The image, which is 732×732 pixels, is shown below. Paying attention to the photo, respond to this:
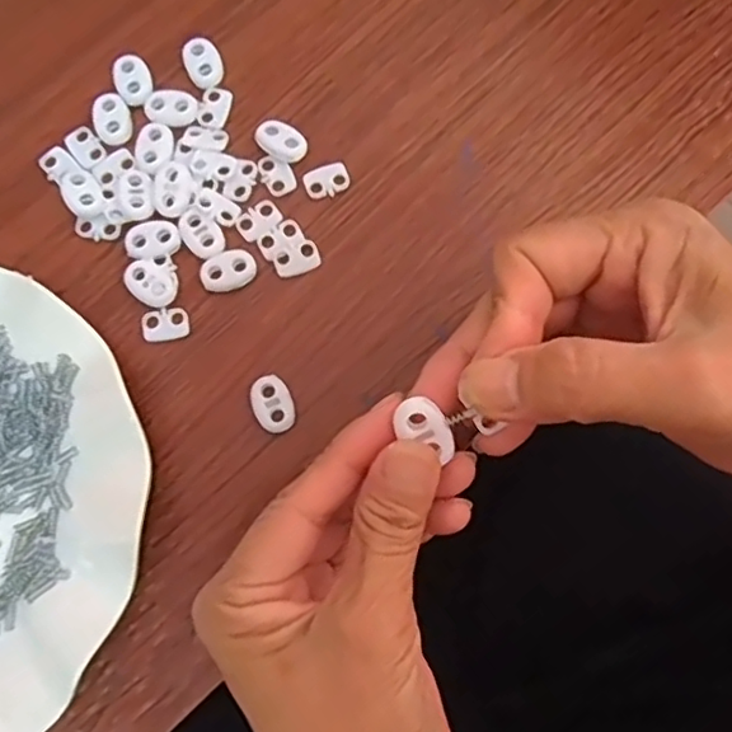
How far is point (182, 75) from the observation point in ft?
1.01

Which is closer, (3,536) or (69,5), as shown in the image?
(3,536)

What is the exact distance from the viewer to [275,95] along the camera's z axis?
1.019 feet

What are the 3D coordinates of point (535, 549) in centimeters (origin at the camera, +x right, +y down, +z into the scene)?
(9.8, 10.6, 41.1)

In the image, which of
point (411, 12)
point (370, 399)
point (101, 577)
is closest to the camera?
point (101, 577)

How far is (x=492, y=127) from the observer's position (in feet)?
1.01

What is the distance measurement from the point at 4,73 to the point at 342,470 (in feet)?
0.83

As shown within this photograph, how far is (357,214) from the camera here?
0.30 m

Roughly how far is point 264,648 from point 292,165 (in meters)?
0.19

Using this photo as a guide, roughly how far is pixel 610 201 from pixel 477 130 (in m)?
0.07

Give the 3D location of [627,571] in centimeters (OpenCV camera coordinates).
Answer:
(14.5, 11.4, 39.6)

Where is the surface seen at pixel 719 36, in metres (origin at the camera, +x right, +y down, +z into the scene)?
(0.156, -0.145, 0.314)

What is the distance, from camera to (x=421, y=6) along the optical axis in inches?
12.56

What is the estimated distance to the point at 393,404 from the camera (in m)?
0.21

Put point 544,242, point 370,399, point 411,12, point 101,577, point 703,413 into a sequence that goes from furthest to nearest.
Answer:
1. point 411,12
2. point 370,399
3. point 101,577
4. point 544,242
5. point 703,413

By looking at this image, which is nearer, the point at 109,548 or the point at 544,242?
the point at 544,242

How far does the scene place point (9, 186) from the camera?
1.021 ft

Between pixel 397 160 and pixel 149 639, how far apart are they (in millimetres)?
217

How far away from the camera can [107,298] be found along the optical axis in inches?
11.60

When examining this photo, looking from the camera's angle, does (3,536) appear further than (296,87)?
No

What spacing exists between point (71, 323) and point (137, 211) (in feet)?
0.19

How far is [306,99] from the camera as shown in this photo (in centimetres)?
30.9
